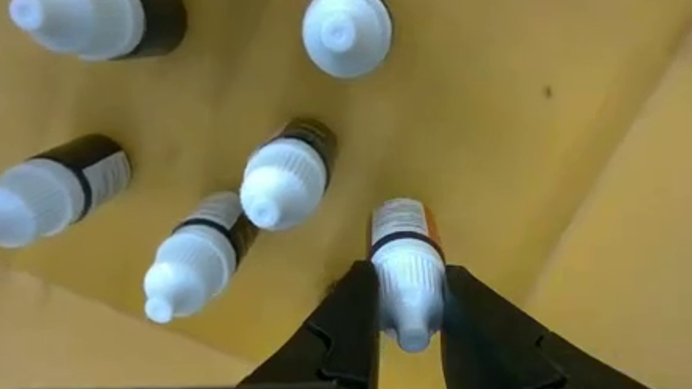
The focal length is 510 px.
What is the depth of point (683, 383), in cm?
16.4
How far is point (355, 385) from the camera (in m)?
0.063
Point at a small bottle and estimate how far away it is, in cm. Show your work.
Pixel: (50, 189)
Edges: (25, 161), (60, 232)
Apparent size = sqrt((60 - 25)^2 + (232 - 161)^2) = 79 px
Real size: about 1.8 cm
Depth = focal length * real size / apparent size = 510 * 1.8 / 79 = 11.6 cm
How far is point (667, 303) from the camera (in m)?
0.155
